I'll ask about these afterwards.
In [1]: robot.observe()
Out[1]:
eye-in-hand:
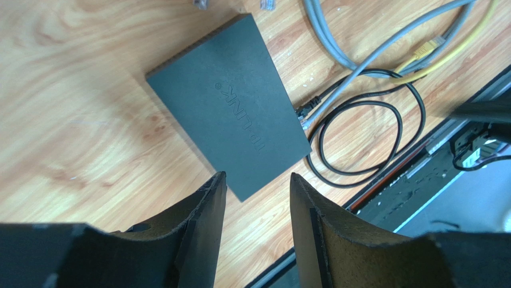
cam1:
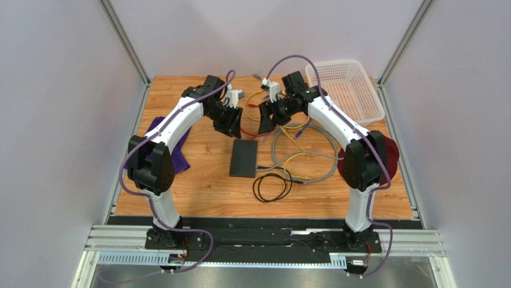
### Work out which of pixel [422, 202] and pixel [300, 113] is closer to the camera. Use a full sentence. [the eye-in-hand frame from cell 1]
Between pixel [300, 113] and pixel [422, 202], the nearer to the camera turns out to be pixel [300, 113].

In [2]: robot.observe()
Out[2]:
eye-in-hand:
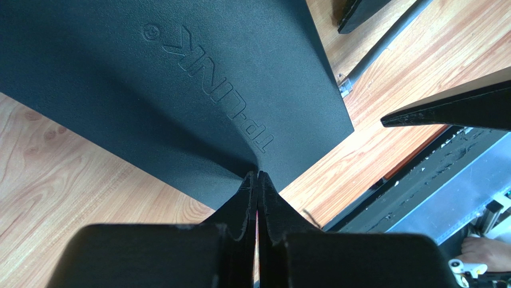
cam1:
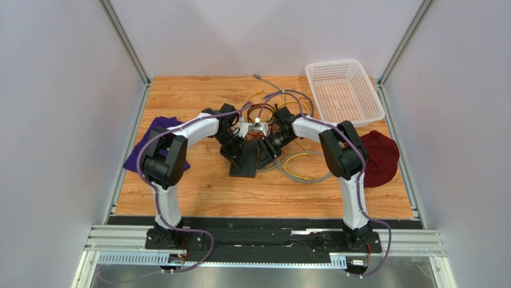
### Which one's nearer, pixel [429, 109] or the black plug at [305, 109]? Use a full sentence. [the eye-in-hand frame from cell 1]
In the depth comparison of pixel [429, 109] and the black plug at [305, 109], the closer one is the black plug at [305, 109].

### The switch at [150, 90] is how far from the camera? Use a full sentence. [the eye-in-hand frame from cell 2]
From the lens, the switch at [150, 90] is about 9.6 cm away.

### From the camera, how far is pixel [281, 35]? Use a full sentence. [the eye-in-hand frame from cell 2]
Measured from the camera, pixel [281, 35] is 10.7 cm away.

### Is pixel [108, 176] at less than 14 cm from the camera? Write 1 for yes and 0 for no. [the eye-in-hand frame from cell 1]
0

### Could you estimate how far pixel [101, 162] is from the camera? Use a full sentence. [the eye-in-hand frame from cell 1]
Pixel [101, 162] sits 23.3 cm from the camera.

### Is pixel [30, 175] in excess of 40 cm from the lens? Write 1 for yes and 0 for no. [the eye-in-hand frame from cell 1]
0

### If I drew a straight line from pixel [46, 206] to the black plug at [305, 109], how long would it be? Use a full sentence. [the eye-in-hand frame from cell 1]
The straight-line distance between pixel [46, 206] and the black plug at [305, 109] is 26.3 cm.

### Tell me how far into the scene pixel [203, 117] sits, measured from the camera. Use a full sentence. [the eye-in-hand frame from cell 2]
The depth of pixel [203, 117] is 11.3 cm.

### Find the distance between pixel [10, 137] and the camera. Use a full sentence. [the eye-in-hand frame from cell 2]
As far as I can tell, pixel [10, 137] is 10.8 cm from the camera.

